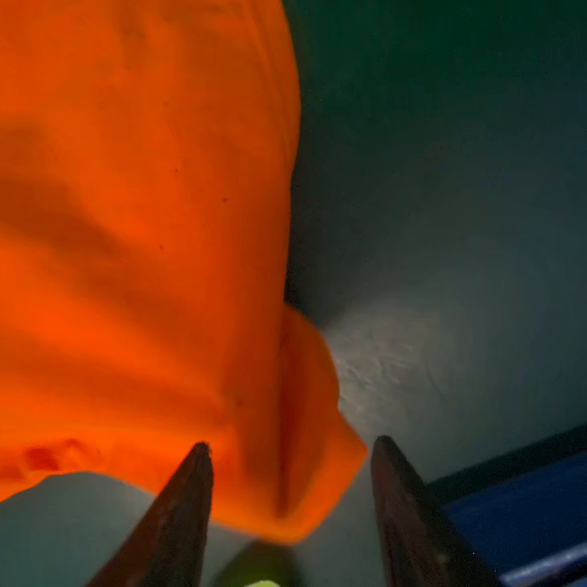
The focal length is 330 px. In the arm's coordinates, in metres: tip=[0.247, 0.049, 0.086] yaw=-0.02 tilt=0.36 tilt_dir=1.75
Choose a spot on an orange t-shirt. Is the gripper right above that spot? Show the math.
Orange t-shirt: pixel (56, 149)
Spot straight below the gripper: (290, 365)
Offset right in the picture ≈ -0.097 m
Offset up in the picture ≈ 0.096 m
Picture right, in the arm's axes = (cos(yaw), sin(yaw)) = (cos(-0.02), sin(-0.02)) = (1.000, -0.020)
Picture up, in the arm's axes = (-sin(yaw), cos(yaw)) = (0.020, 1.000)
Move = offset right × picture right + offset up × picture up = -0.097 × (1.000, -0.020) + 0.096 × (0.020, 1.000) = (-0.095, 0.098) m
Goal = tip + move = (0.247, 0.049) + (-0.095, 0.098) = (0.152, 0.147) m
Length of the move = √((-0.095)² + 0.098²) = 0.136 m
Lined up (within 0.02 m)? 0.136 ≥ 0.02, so no
